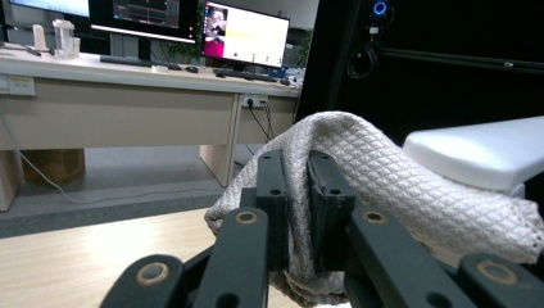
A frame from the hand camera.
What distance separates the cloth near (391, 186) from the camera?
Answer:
roughly 0.1 meters
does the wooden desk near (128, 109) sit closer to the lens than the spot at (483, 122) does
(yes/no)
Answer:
no
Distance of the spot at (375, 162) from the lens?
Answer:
roughly 0.1 meters
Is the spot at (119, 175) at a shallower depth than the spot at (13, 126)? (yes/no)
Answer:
no
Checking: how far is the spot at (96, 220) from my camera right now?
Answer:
roughly 1.4 meters
